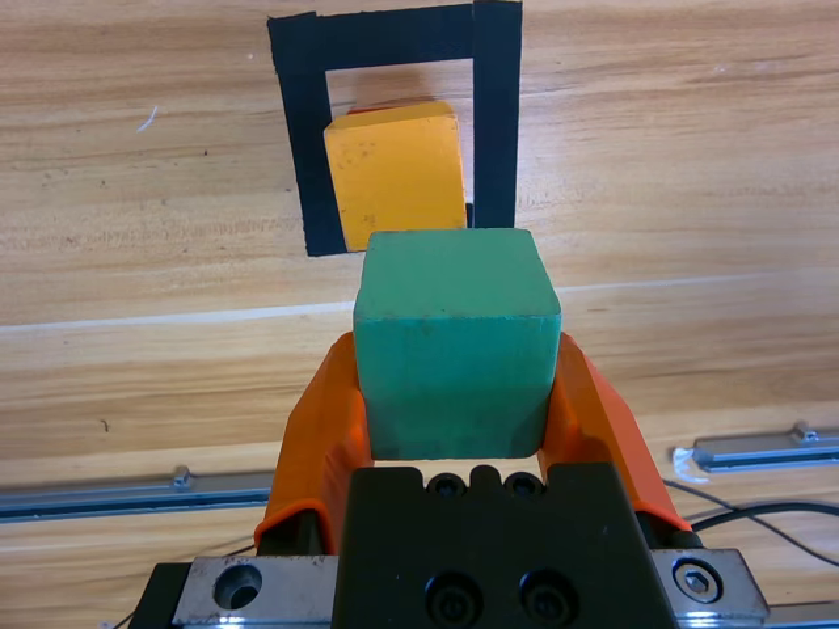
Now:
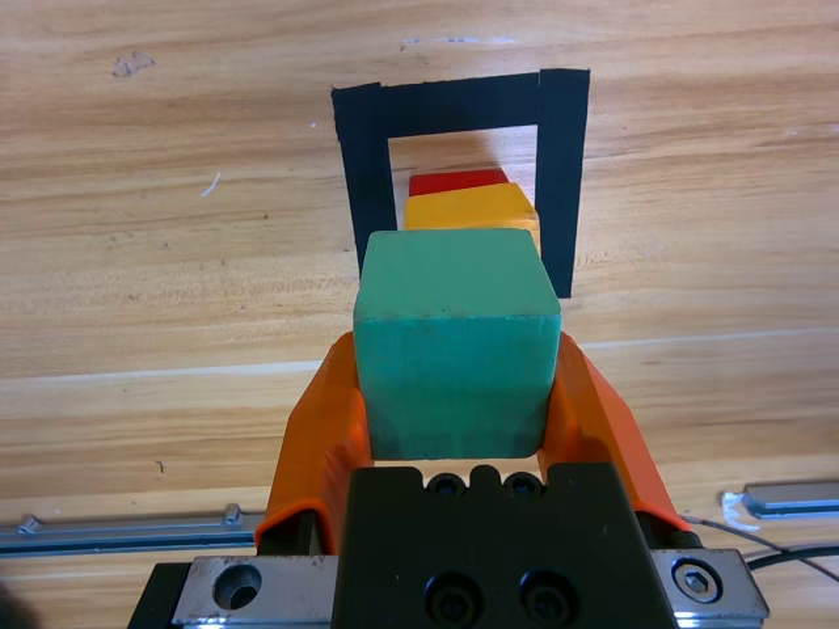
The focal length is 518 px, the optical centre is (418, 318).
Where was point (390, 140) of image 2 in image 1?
[327, 73]
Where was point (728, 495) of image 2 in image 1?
[678, 451]
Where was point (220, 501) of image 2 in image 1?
[168, 462]
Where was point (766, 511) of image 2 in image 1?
[714, 464]
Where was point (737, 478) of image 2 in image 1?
[687, 433]
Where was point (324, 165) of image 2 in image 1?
[263, 99]
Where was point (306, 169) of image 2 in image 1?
[244, 103]
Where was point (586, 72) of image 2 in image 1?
[519, 5]
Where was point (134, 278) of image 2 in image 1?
[72, 219]
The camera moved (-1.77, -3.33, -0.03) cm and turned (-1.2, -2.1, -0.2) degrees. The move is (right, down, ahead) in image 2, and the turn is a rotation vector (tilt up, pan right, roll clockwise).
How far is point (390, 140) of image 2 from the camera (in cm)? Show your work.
Match in image 1: (327, 73)
Lens distortion: small
Corrected for the turn = (327, 73) rotated by (1.2, 2.1, 0.2) degrees = (347, 61)
Shift in y = 61 - 140 = -79 px
Pixels from centre = 61 - 318 = -257 px
Depth = (focal length · move down - pixels from centre · move ahead) / shift = (518 · (-3.33) - (-257) · (-0.03)) / (-79) = (-1724.94 - 7.71) / (-79) = -1732.65 / (-79) = 21.9 cm
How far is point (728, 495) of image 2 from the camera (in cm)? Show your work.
Match in image 1: (678, 451)
Lens distortion: small
Corrected for the turn = (678, 451) rotated by (1.2, 2.1, 0.2) degrees = (700, 443)
Shift in y = 443 - 495 = -52 px
Pixels from centre = 443 - 318 = 125 px
Depth = (focal length · move down - pixels from centre · move ahead) / shift = (518 · (-3.33) - 125 · (-0.03)) / (-52) = (-1724.94 - (-3.75)) / (-52) = -1721.19 / (-52) = 33.1 cm
